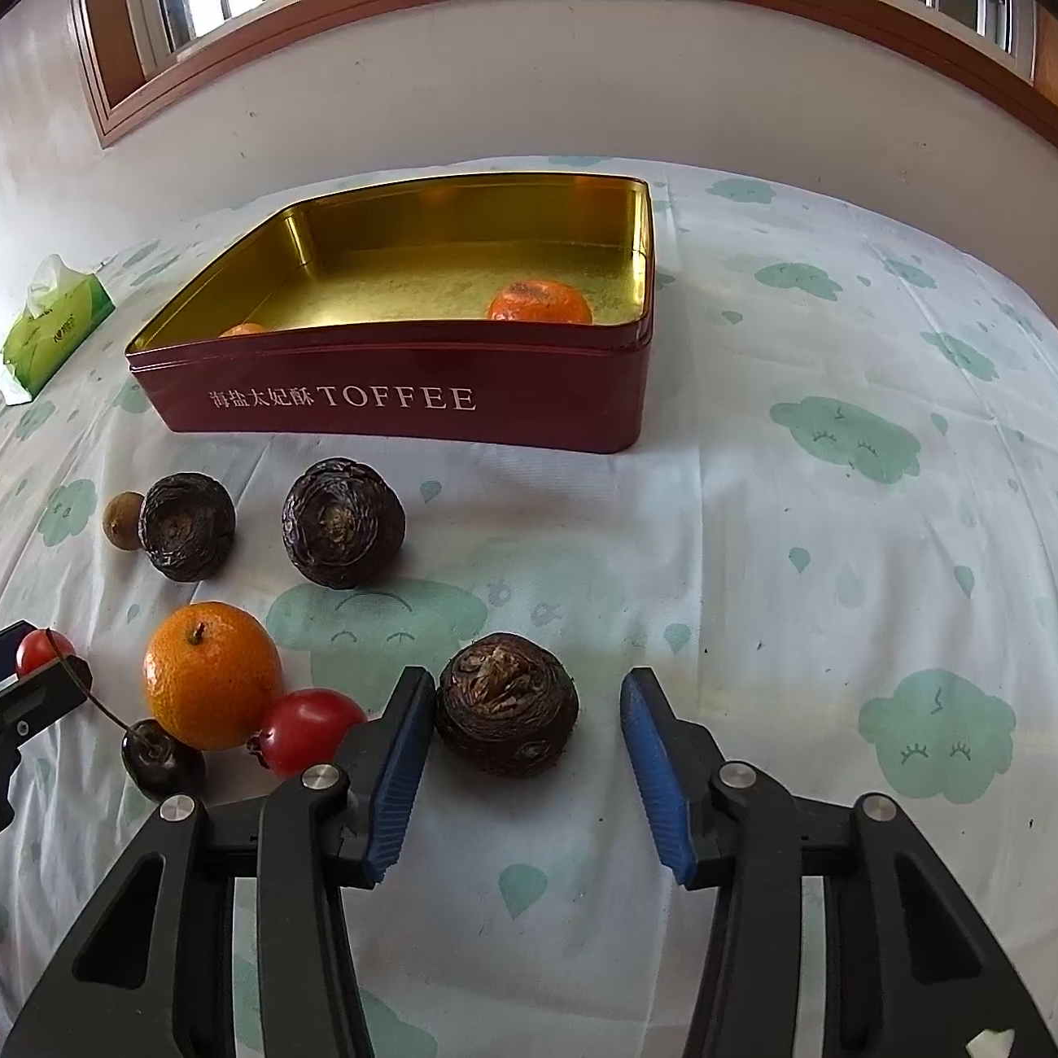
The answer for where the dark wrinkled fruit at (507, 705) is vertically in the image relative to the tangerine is down.
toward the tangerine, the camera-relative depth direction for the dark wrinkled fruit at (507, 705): farther
